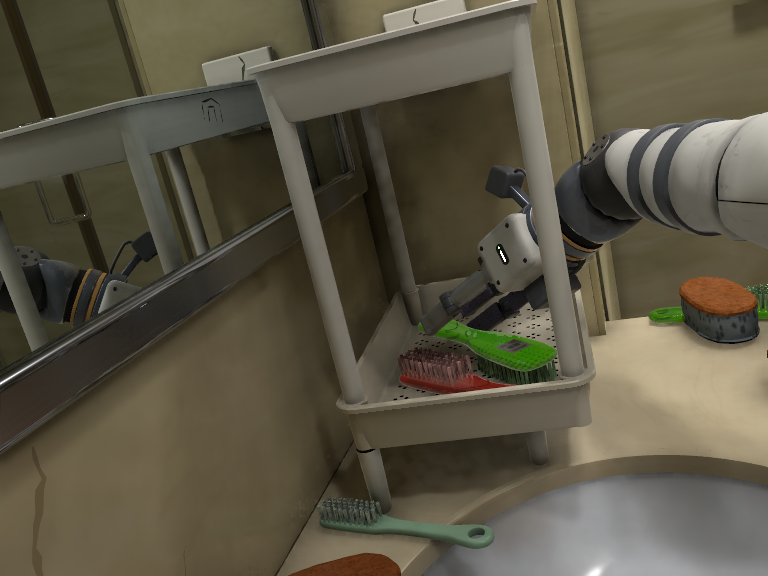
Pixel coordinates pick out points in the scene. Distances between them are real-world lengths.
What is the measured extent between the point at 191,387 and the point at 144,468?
71 mm

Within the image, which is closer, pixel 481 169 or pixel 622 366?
pixel 622 366

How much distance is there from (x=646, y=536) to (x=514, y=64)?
400mm

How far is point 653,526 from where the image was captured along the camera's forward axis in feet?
2.000

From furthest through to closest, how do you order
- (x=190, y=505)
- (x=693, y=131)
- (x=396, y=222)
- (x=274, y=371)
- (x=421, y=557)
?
(x=396, y=222) > (x=274, y=371) > (x=421, y=557) > (x=190, y=505) > (x=693, y=131)

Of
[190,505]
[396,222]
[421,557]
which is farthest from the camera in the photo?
[396,222]

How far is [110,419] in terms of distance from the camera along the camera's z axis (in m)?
0.414

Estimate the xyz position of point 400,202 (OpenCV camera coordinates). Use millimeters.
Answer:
(20, -102, 874)

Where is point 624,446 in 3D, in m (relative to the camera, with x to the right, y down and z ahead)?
(0.207, 0.136, 0.627)

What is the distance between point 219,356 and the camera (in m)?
0.531

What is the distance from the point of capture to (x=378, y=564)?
0.486 m

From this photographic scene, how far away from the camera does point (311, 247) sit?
548mm

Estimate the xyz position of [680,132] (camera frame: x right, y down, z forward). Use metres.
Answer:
(0.175, -0.092, 0.430)

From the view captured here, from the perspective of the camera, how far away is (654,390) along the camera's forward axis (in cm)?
70.8

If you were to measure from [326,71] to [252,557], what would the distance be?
1.160ft

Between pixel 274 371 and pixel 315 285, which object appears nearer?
pixel 315 285

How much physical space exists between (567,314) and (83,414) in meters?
0.327

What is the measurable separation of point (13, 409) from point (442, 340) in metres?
0.511

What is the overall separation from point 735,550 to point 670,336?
0.955ft

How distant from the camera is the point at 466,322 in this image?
827mm

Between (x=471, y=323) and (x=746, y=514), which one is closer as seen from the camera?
(x=746, y=514)

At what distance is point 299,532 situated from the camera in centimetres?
61.1

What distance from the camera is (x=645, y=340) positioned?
0.822 metres
